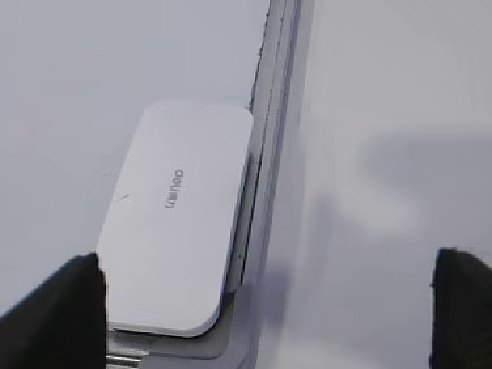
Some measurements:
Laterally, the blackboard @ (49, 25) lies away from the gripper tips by 0.138 m left.
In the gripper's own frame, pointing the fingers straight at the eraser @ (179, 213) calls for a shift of 0.038 m left and 0.077 m down.
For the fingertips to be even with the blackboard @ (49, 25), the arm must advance 0.330 m.
